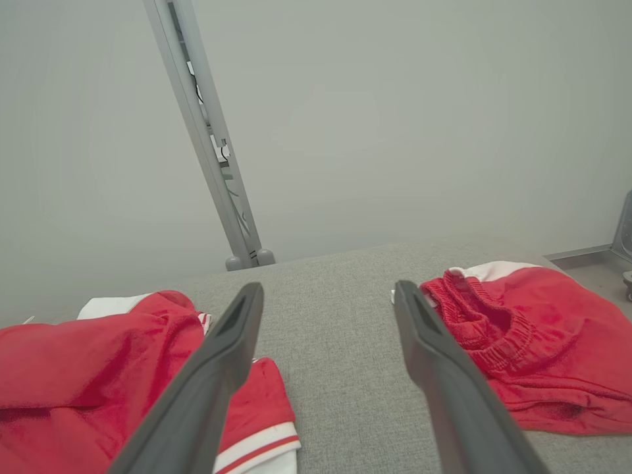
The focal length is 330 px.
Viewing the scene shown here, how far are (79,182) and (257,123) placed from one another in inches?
15.55

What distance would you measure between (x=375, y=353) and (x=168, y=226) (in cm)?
62.9

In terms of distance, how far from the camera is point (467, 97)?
675 mm

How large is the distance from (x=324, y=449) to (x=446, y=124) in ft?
2.215

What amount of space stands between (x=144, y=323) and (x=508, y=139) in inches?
30.52

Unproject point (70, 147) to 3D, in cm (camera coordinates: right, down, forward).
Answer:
(-49.1, -17.8, 66.8)

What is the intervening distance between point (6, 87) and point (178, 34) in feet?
1.103

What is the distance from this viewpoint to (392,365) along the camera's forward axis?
25.9 cm

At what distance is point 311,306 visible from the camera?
35.2cm

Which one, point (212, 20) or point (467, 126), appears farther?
point (467, 126)

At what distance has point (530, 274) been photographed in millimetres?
294

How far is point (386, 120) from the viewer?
0.688 m

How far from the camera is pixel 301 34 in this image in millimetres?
620

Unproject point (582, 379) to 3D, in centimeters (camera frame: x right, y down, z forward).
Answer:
(17.3, 9.2, 19.5)

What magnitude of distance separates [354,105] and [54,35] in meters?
0.551

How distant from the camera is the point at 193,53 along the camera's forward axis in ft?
2.054

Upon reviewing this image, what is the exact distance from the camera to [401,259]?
425mm

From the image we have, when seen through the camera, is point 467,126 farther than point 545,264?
Yes

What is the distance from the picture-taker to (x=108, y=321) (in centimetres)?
27.6

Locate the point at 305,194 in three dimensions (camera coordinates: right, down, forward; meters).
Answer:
(-0.025, -0.095, 0.749)

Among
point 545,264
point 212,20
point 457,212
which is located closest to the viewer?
point 545,264

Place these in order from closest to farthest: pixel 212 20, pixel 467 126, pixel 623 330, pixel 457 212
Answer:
pixel 623 330 < pixel 212 20 < pixel 467 126 < pixel 457 212

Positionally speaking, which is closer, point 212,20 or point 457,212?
point 212,20
